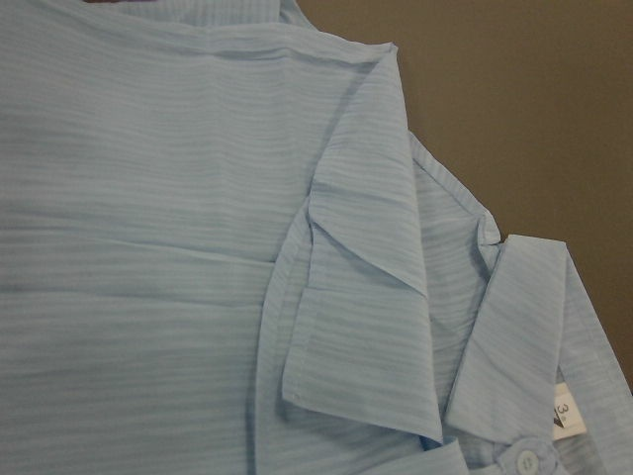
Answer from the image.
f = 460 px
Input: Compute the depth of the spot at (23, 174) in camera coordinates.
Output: I'd say 225 mm.
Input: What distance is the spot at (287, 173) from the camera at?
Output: Its depth is about 263 mm.
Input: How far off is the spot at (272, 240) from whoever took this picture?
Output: Around 243 mm.
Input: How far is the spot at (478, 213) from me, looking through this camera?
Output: Looks like 283 mm.
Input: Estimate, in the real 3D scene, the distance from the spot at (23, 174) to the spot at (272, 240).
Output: About 127 mm apart.
